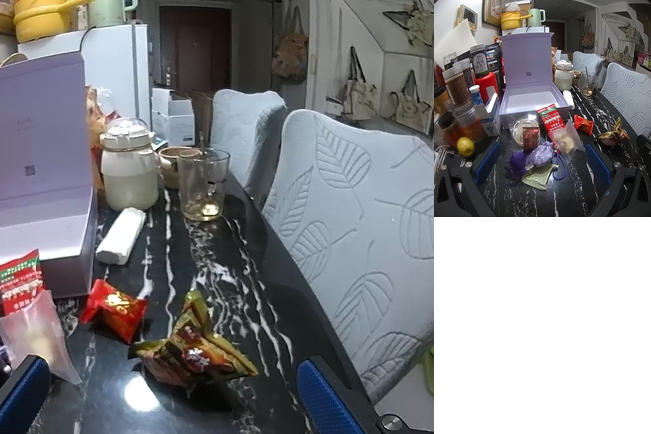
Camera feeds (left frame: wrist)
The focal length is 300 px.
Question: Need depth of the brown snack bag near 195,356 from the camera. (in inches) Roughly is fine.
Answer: 8

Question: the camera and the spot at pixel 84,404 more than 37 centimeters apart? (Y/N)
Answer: N.

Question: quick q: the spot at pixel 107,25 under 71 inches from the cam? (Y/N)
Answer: Y.

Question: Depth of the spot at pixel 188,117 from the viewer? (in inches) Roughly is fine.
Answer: 36

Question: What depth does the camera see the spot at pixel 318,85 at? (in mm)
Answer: 1819

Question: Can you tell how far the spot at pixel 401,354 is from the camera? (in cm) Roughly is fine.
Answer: 26

